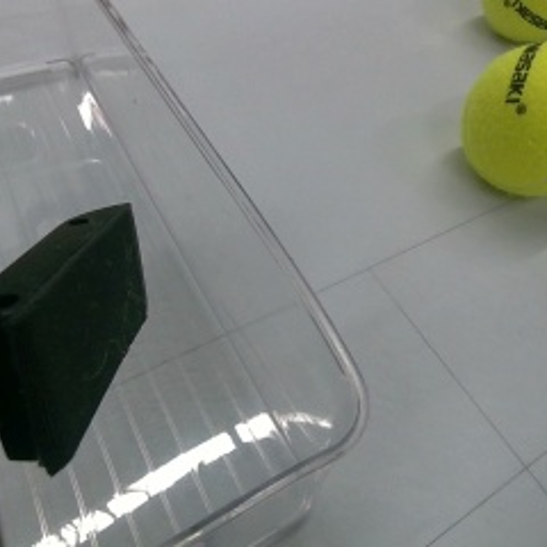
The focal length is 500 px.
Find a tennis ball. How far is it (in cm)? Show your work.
Pixel: (545, 99)
Edge pixels: (543, 44), (543, 194)
Apparent span = 194 - 44 = 150 px
Actual span: about 6.1 cm
Distance from the camera = focal length * actual span / apparent span = 500 * 6.1 / 150 = 20.3 cm
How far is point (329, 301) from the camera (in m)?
0.186
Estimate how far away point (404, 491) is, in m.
0.151
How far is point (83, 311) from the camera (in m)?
0.076
